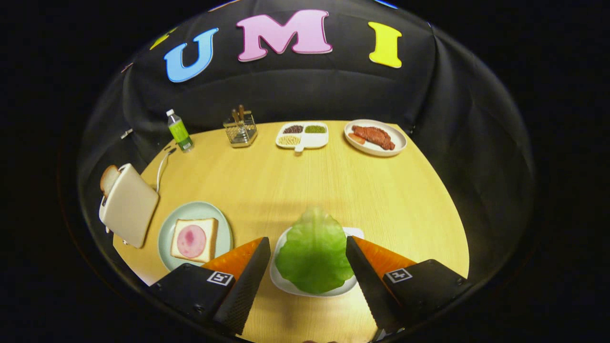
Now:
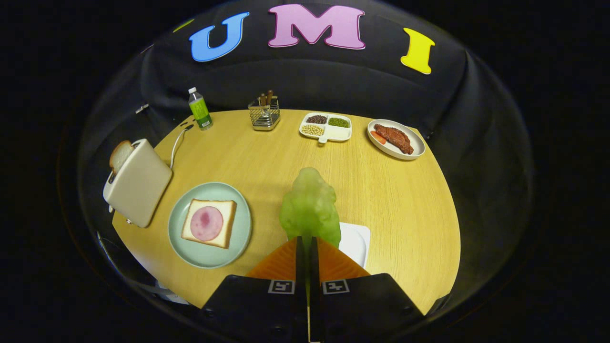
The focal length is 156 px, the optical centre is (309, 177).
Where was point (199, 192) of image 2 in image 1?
[182, 212]
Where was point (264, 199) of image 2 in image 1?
[245, 214]
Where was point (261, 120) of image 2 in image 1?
[239, 136]
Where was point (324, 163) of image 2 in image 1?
[303, 171]
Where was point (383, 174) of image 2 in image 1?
[366, 174]
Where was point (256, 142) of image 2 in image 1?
[235, 159]
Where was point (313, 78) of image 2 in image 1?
[285, 89]
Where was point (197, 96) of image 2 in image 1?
[175, 118]
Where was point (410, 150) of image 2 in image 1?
[391, 146]
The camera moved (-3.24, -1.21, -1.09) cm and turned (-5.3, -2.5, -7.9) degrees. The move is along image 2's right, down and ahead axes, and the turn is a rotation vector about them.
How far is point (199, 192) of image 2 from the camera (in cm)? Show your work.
Match in image 1: (182, 212)
Lens distortion: too large to triangulate
Estimated depth ≈ 29.0 cm
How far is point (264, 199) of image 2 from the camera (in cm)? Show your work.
Match in image 1: (245, 214)
Lens distortion: too large to triangulate
Estimated depth ≈ 31.4 cm
